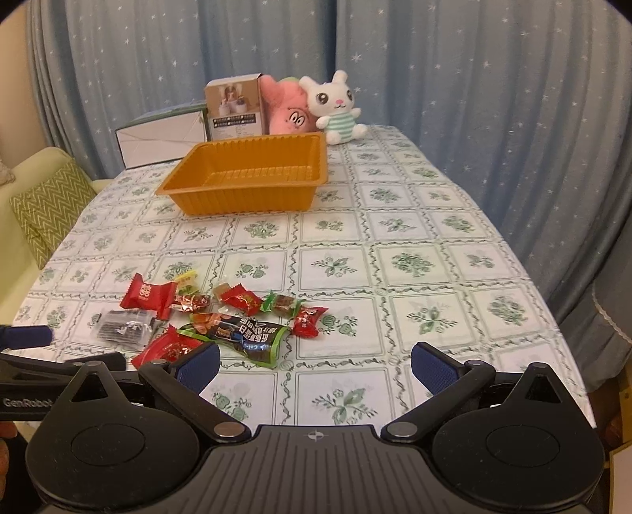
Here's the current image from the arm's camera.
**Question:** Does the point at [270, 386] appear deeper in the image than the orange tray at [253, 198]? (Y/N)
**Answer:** N.

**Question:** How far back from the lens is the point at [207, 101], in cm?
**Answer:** ~59.3 cm.

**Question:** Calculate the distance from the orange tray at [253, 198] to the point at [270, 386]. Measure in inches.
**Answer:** ~11.0 in.

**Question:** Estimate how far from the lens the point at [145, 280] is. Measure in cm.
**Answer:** ~35.2 cm.

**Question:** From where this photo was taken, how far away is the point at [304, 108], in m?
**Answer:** ~0.635 m.

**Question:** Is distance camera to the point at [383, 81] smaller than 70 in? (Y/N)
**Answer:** Y.

